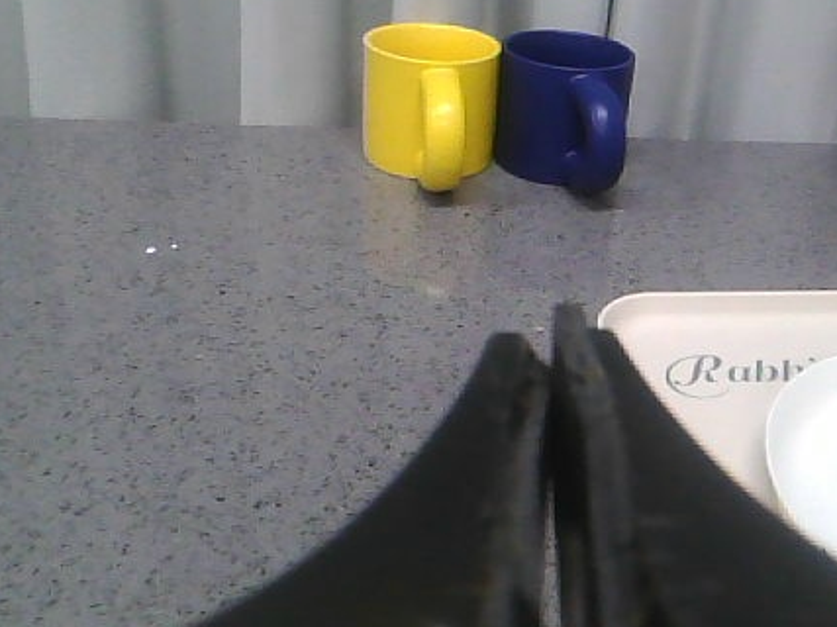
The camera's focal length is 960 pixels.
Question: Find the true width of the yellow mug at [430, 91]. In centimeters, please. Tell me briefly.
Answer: About 8.4 centimetres across.

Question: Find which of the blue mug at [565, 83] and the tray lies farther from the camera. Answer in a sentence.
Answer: The blue mug, it's more distant.

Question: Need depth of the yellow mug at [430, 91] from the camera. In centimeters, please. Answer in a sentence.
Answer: It's 57.0 centimetres away.

